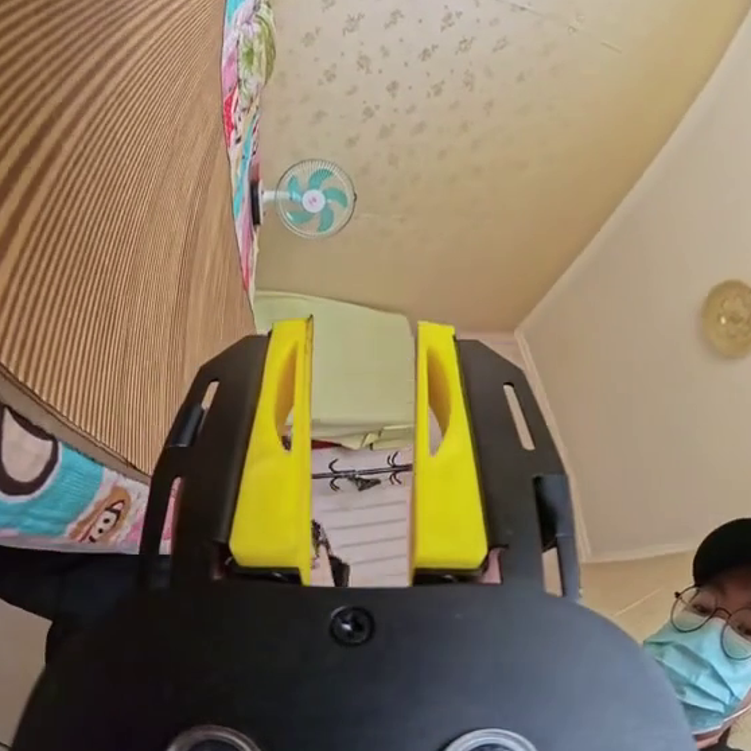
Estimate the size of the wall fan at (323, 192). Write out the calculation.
True size: about 38.0 cm
Edges: (283, 223), (346, 175)
Size in pixels = sqrt((346 - 283)^2 + (223 - 175)^2) = 79 px
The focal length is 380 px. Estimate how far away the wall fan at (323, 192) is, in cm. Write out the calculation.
Depth = focal length * true size / size in pixels = 380 * 38.0 / 79 = 182.8 cm
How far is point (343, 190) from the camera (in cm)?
172.7
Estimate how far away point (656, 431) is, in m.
2.09
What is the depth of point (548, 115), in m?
1.75
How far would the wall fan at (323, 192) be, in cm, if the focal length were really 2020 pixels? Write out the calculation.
Depth = focal length * true size / size in pixels = 2020 * 38.0 / 79 = 971.6 cm
